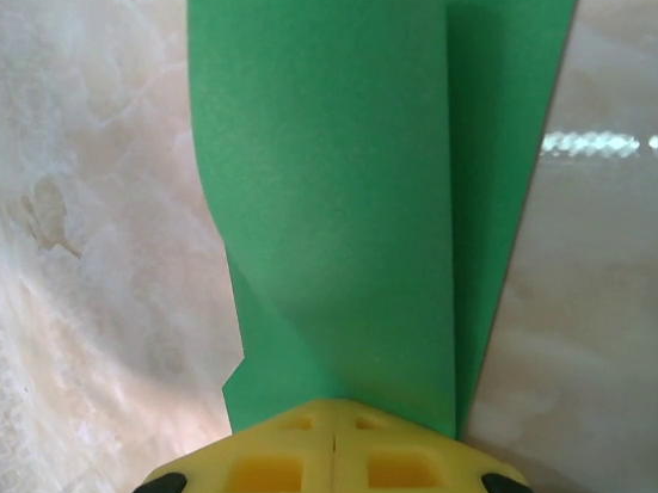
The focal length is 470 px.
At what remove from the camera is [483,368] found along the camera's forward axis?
0.237 feet

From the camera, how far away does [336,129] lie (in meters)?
0.074

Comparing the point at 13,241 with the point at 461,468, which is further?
the point at 13,241

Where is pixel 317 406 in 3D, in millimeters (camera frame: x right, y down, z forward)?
(-2, 29, 85)

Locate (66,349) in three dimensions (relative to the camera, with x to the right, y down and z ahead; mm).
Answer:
(-105, 41, 188)

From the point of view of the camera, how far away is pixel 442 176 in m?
0.066

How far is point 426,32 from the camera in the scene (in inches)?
2.42

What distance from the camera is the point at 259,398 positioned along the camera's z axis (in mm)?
109

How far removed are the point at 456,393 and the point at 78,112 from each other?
0.412 ft

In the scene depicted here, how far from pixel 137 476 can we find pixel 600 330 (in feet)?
0.564

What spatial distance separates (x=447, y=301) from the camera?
0.071 m

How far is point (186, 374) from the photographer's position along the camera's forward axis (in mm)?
131

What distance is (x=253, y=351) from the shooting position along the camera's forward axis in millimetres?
107

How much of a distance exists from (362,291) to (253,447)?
0.030 m

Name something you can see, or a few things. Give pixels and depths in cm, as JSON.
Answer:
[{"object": "green folds", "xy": [345, 168], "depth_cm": 7.5}]

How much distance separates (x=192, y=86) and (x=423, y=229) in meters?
0.058

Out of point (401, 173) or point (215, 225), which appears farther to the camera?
point (215, 225)

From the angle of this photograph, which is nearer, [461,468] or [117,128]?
[461,468]
